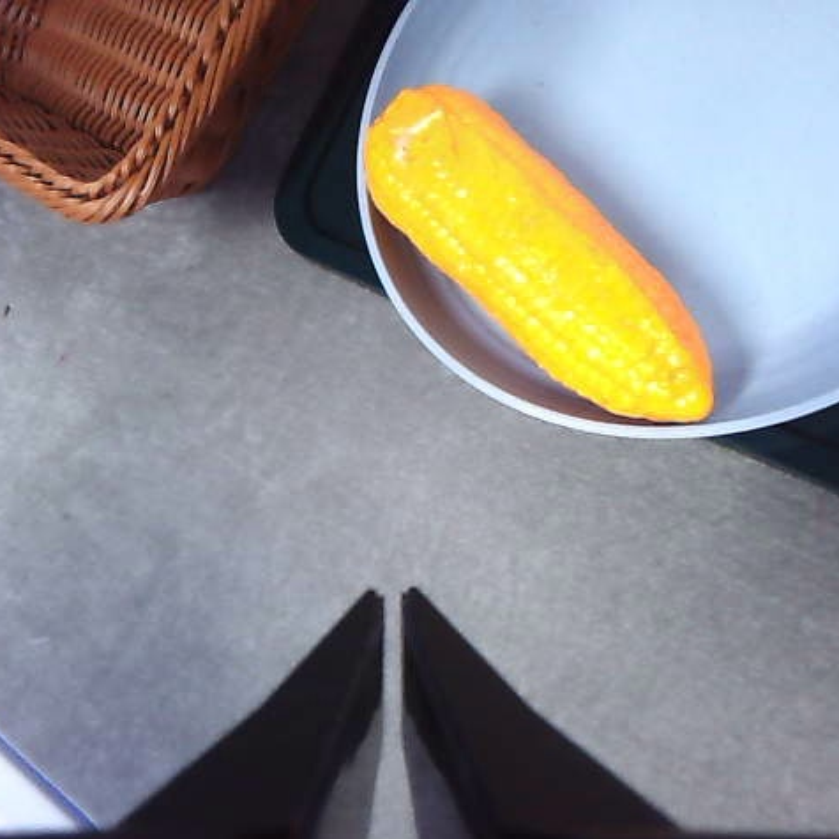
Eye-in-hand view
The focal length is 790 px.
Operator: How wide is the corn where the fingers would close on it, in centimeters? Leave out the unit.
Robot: 4.3
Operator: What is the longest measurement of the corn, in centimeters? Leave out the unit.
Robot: 13.0
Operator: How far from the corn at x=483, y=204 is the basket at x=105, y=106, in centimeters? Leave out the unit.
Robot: 19.5
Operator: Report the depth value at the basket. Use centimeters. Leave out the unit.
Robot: 33.9
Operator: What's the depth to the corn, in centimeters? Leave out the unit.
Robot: 23.3
